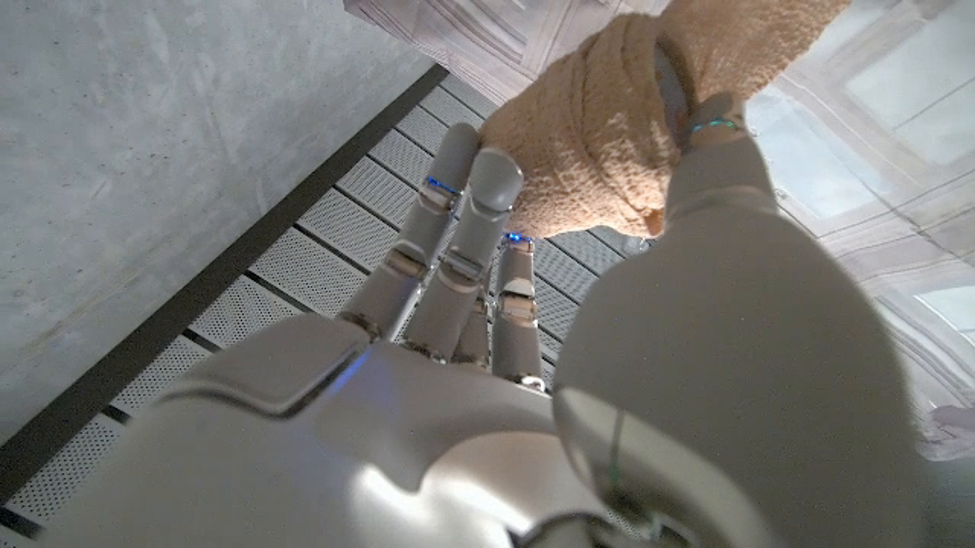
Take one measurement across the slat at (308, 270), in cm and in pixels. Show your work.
Real size ≈ 16.6 cm
Opposite edges: (292, 296), (323, 249)
Size in pixels = √((323 − 292)² + (296 − 249)²) = 56 px
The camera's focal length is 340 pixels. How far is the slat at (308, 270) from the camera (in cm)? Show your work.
Depth = focal length × real size / size in pixels = 340 × 16.6 / 56 = 100.8 cm
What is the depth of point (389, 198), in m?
1.275
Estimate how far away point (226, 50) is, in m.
0.661
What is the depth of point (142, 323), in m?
0.843
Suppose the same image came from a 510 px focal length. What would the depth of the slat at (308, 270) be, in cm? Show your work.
Depth = focal length × real size / size in pixels = 510 × 16.6 / 56 = 151.2 cm
